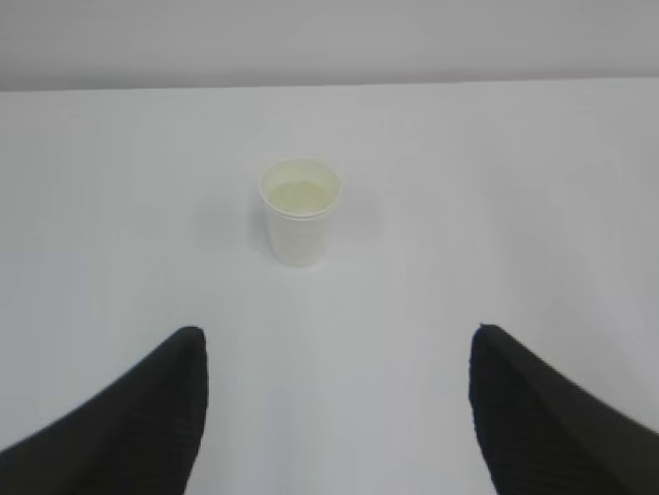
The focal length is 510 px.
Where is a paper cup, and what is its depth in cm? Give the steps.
Position in the image: (301, 190)
Edge pixels: (300, 159), (300, 266)
Apparent span = 266 - 159 = 107 px
Physical span ≈ 9.8 cm
Distance from the camera = focal length · physical span / apparent span = 510 · 9.8 / 107 = 46.7 cm
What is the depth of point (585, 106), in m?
0.645
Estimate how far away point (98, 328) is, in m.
0.421
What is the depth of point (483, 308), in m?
0.445
